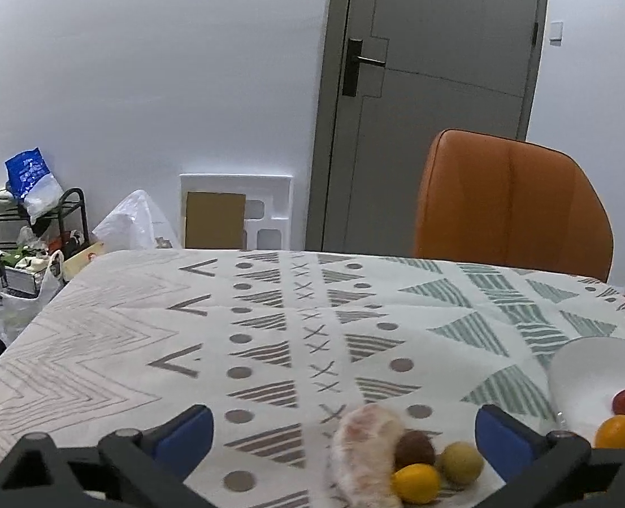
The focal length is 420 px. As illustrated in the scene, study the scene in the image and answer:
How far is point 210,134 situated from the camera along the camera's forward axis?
162.0cm

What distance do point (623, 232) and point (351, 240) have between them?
1.098 m

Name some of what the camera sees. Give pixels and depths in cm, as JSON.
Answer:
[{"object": "green fruit", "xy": [459, 462], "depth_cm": 21.5}, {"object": "orange chair", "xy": [511, 203], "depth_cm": 78.3}, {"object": "yellow fruit", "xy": [416, 483], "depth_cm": 20.2}, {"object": "brown fruit", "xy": [415, 447], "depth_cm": 22.6}, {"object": "patterned tablecloth", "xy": [267, 339], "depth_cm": 34.3}, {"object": "rack", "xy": [23, 226], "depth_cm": 157.4}]

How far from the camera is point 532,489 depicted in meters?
0.061

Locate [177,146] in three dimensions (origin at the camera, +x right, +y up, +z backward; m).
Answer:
(-0.555, 0.448, -1.629)

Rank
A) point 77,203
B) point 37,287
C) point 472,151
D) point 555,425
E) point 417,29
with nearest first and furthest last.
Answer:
point 555,425, point 472,151, point 37,287, point 417,29, point 77,203

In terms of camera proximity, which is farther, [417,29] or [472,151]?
[417,29]

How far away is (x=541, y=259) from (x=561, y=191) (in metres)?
0.153

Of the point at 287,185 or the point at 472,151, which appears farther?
the point at 287,185

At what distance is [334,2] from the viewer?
142.9 centimetres

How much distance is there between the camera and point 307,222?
5.829ft

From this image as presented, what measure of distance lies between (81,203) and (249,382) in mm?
1694

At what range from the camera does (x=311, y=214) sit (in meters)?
1.758

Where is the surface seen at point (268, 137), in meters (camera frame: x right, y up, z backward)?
(-0.178, 0.467, -1.637)

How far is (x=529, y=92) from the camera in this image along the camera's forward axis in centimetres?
155.0

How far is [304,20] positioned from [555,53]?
100.3 centimetres

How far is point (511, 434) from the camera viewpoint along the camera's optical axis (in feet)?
0.328

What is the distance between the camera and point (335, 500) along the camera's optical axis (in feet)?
0.678
